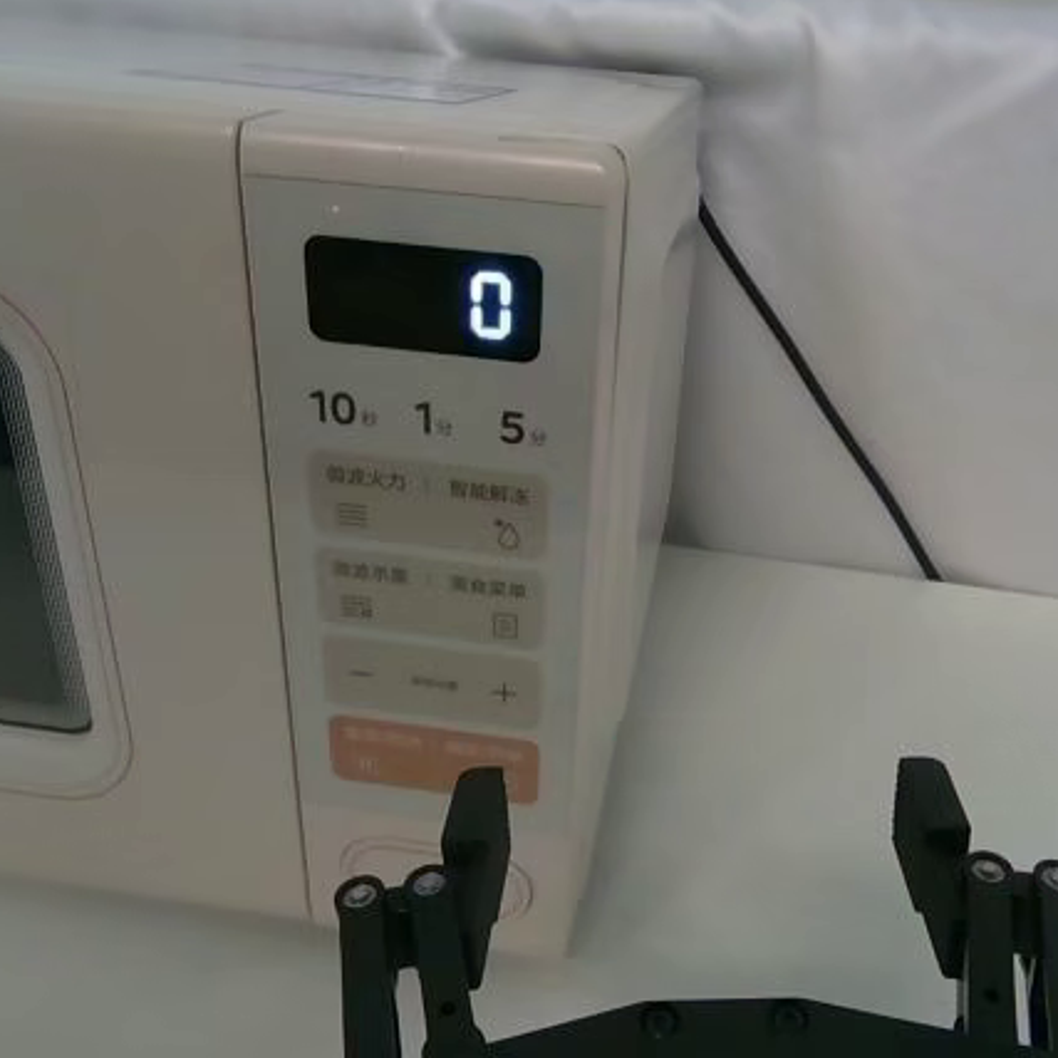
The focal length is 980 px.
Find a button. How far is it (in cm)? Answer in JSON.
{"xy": [390, 675], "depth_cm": 26.2}
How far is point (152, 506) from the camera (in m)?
0.249
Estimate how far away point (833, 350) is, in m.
0.518
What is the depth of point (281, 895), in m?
0.305
